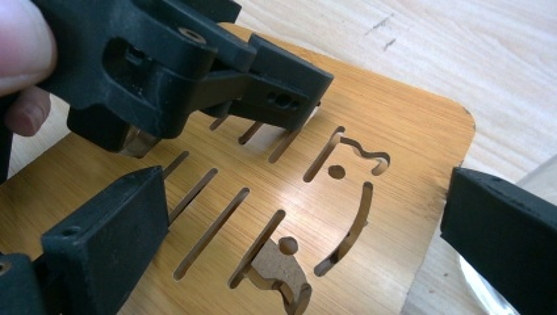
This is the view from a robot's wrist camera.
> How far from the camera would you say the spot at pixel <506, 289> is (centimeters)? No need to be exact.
That's 7 cm.
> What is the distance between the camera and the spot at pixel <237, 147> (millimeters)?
The depth is 100 mm.
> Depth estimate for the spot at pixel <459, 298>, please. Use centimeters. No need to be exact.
I'd say 13 cm.
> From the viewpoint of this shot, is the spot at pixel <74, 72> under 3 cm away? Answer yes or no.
no
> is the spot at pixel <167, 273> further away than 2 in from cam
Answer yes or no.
yes
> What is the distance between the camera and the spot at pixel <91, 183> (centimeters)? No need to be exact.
Around 10 cm.
